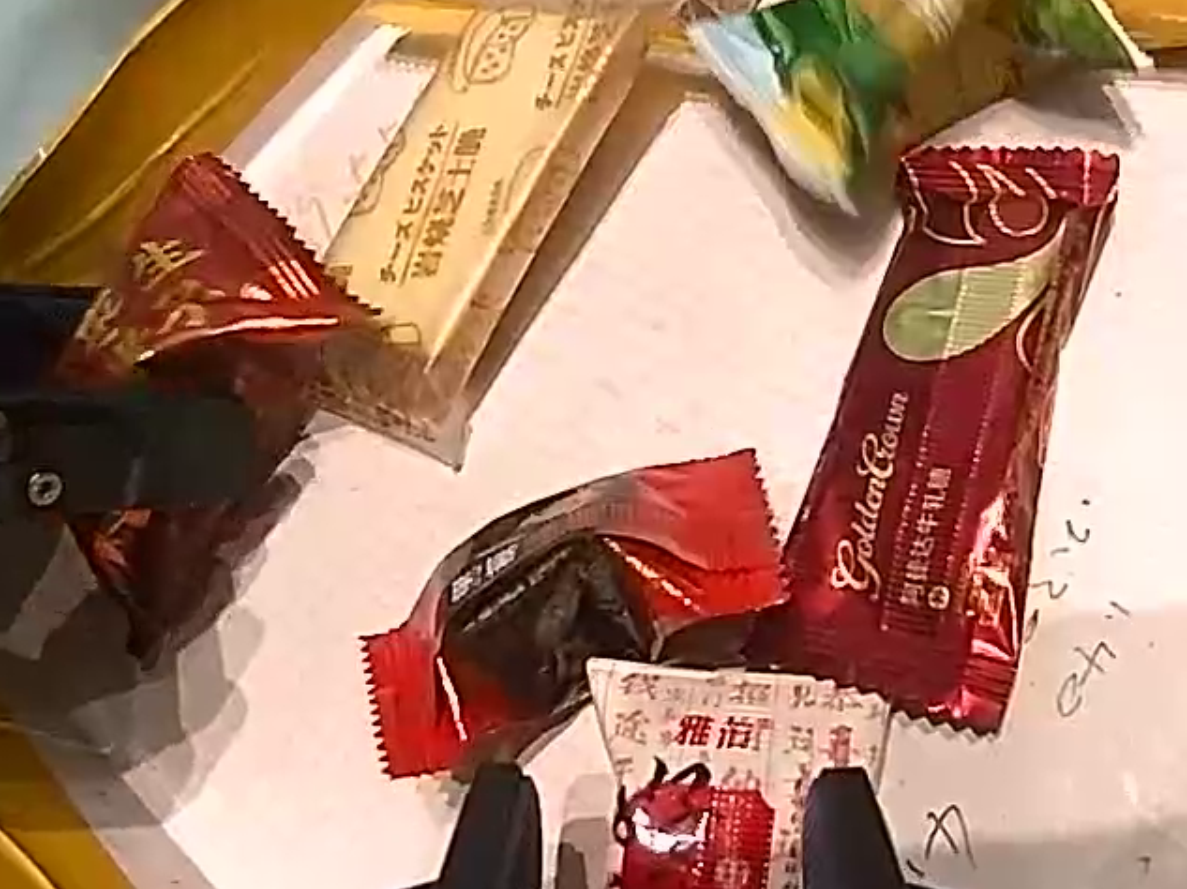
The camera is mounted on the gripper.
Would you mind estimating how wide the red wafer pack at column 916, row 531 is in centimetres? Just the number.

2.8

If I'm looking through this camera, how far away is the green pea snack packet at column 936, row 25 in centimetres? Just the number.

15.8

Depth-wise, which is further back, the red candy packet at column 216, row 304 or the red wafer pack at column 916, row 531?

red candy packet

